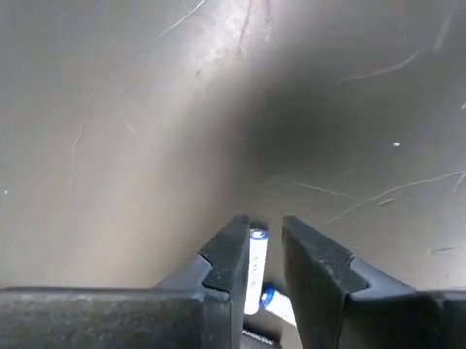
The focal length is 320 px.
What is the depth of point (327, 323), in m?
0.066
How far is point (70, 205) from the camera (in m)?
0.156
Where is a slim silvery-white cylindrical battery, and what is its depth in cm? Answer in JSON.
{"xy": [257, 234], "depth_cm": 14.7}
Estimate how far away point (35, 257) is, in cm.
16.9
